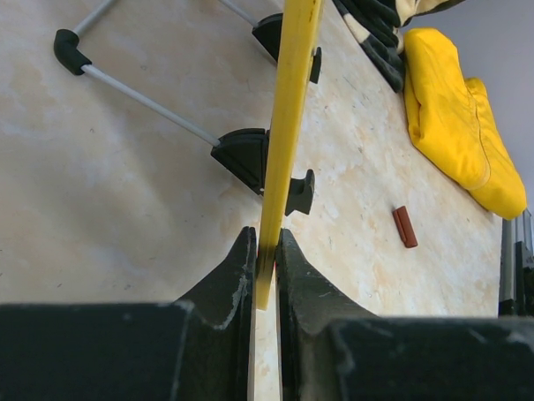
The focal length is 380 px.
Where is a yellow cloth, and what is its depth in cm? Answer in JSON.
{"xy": [454, 133], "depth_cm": 52.5}
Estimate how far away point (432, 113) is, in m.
0.511
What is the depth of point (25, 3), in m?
0.196
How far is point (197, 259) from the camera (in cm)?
20.1
